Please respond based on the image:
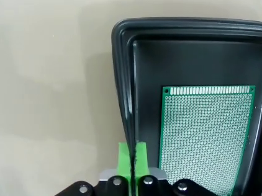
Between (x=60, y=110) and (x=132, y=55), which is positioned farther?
(x=60, y=110)

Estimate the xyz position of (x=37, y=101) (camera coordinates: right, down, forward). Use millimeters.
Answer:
(-72, 3, 164)

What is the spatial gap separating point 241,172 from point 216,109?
0.243ft

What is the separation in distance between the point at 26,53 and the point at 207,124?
0.148 m

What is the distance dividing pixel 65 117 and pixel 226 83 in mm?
127

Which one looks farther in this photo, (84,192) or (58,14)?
(58,14)

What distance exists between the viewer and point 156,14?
0.490 ft

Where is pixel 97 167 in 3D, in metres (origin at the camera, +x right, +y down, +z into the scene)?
(-0.028, 0.059, 0.184)

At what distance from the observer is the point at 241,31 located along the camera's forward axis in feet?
0.390

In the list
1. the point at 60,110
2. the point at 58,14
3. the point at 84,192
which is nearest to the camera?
the point at 84,192

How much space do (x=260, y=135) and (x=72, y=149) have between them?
165 mm

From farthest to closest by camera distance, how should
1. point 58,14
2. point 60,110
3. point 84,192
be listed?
1. point 60,110
2. point 58,14
3. point 84,192

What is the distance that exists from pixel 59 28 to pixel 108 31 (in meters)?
0.035

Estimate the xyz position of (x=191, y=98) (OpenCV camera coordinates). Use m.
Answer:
(0.046, 0.001, 0.164)

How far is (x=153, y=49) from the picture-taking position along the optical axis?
5.96 inches

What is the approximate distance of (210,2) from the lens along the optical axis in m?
0.148

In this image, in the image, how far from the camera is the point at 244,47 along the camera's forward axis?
0.481 feet

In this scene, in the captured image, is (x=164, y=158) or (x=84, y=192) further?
(x=164, y=158)

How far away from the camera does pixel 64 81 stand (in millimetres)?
160

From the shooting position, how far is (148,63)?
0.155 metres

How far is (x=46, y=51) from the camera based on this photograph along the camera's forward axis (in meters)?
0.153

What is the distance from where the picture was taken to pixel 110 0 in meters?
0.145

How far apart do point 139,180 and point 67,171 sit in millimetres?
98
